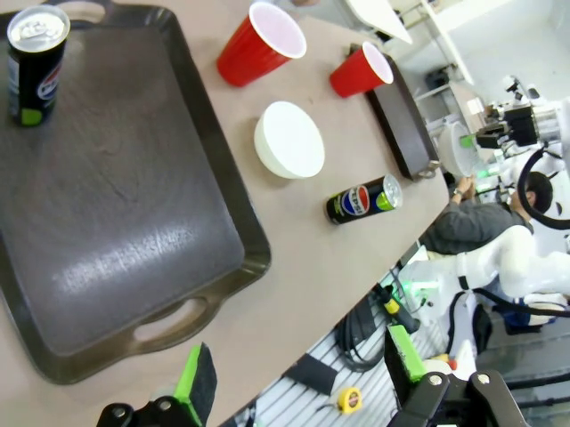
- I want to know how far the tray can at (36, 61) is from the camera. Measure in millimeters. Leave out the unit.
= 170
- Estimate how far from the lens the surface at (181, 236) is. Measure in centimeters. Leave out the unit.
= 33.9
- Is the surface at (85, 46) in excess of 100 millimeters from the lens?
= Yep
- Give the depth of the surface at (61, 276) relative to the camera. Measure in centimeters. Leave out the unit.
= 24.1
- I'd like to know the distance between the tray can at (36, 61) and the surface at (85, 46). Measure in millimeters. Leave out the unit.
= 154
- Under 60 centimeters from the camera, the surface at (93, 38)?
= Yep
